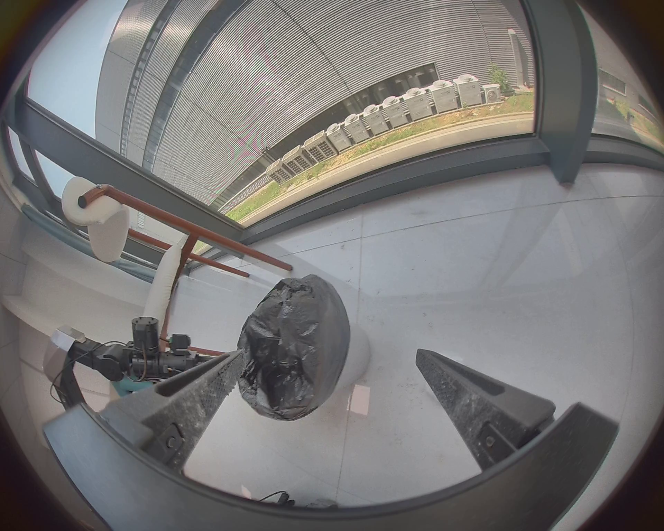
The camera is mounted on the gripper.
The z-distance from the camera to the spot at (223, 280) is 43.5 in.
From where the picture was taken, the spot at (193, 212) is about 31.5 in away.
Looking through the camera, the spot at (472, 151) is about 15.2 in away.
